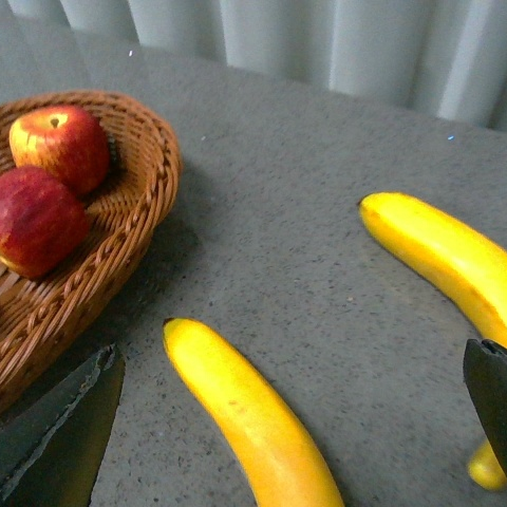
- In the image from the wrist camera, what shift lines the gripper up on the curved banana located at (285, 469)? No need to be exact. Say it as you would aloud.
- ten millimetres right / one hundred two millimetres down
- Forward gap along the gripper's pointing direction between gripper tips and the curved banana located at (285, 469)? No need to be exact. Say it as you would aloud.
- thirty-seven millimetres
